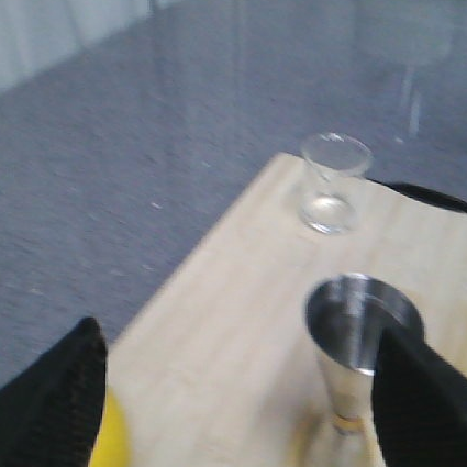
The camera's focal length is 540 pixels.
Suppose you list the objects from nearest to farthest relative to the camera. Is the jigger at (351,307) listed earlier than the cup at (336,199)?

Yes.

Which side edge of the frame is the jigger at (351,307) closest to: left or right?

Right.

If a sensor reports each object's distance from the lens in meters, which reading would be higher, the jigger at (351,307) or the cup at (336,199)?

The cup.

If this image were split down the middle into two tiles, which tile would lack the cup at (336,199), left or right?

Left.

